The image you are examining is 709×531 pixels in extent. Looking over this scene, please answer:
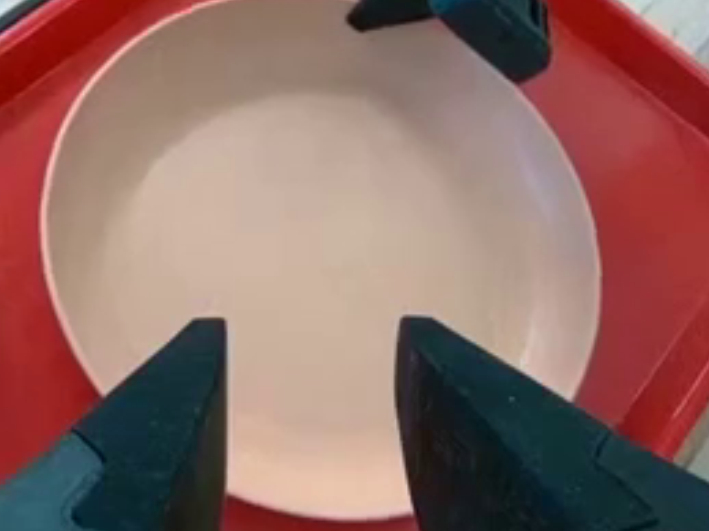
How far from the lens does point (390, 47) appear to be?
17.80 inches

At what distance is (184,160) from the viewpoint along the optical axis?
417 mm

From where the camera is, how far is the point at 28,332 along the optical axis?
1.224 feet

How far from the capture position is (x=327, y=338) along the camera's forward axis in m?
0.406

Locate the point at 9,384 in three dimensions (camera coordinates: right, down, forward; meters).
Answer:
(-0.146, 0.051, 0.363)

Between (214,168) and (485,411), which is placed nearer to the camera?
(485,411)

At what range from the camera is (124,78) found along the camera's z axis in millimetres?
397

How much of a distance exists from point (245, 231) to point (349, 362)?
0.077m

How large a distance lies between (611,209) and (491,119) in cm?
8.5

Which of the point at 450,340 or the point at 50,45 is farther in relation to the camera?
the point at 50,45

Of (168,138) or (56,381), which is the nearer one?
(56,381)

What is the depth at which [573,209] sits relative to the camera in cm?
43.7

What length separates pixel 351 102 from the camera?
0.455 m

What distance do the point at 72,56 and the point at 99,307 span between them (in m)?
0.139

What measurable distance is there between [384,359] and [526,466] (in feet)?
1.105

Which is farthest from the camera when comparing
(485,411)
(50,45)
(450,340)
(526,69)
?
(50,45)

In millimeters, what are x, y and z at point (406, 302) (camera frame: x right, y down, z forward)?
(23, 17, 423)

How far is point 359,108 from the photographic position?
1.495 feet

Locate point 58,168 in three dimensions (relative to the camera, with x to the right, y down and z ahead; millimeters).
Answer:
(-127, -42, 367)

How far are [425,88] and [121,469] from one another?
1.339ft

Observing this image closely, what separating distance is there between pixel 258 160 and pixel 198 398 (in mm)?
355

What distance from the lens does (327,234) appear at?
42.5cm

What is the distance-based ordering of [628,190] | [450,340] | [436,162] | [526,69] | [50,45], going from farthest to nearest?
[628,190] > [436,162] > [50,45] > [526,69] > [450,340]
